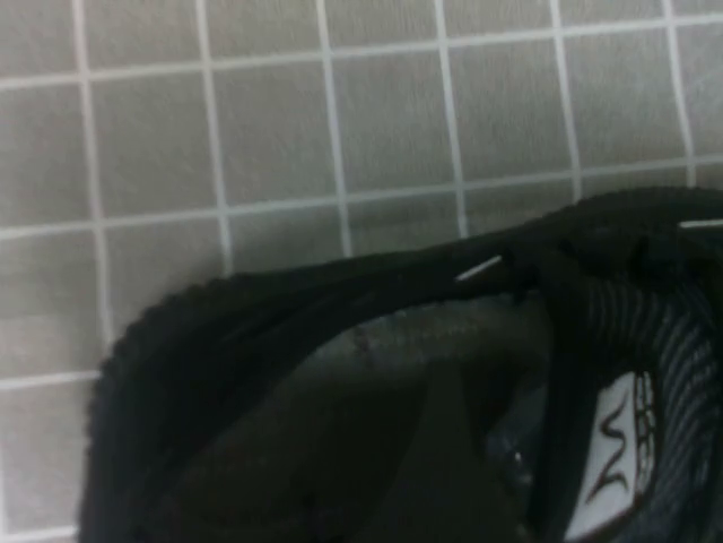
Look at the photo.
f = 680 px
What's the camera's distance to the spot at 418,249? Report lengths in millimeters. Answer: I'd estimate 229mm.
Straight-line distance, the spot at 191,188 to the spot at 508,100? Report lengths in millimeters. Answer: That's roughly 112mm.
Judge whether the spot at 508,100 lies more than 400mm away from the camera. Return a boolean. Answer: False
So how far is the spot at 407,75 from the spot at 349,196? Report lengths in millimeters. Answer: I'd say 46mm.
